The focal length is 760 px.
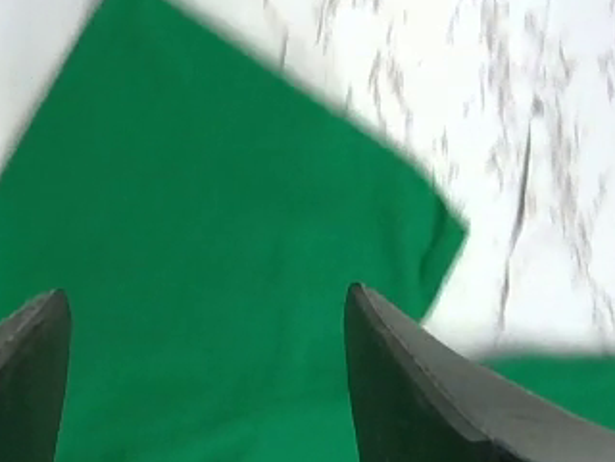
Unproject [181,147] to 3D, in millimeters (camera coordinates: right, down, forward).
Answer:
(-44, -29, 261)

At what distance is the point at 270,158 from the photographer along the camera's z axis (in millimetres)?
276

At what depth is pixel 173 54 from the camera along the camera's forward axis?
0.255m

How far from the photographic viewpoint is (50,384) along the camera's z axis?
126mm

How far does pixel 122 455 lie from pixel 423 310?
0.437ft

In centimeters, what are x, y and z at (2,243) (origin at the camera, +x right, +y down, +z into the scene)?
(-10.0, 0.4, 23.9)

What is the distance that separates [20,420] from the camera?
0.106 metres

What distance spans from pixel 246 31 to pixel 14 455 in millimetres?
195

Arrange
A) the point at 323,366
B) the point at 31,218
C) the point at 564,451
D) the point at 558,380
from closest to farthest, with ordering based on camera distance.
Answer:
the point at 564,451, the point at 31,218, the point at 323,366, the point at 558,380

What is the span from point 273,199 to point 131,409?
0.091 meters

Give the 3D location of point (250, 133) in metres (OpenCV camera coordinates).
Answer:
(-0.021, -0.035, 0.272)

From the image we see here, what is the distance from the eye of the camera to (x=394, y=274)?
1.006 ft

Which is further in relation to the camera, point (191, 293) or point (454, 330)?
point (454, 330)

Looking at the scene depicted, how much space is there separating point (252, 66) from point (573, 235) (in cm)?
17.0

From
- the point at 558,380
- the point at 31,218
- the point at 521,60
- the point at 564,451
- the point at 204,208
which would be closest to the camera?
the point at 564,451

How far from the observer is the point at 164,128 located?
0.844ft

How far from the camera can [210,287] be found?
27.1cm

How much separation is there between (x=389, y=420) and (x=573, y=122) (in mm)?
259

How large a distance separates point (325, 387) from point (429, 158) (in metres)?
0.100

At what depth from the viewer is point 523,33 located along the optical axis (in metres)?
0.323

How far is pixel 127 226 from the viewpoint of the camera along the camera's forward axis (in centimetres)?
25.5

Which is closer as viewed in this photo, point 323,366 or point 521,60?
point 323,366
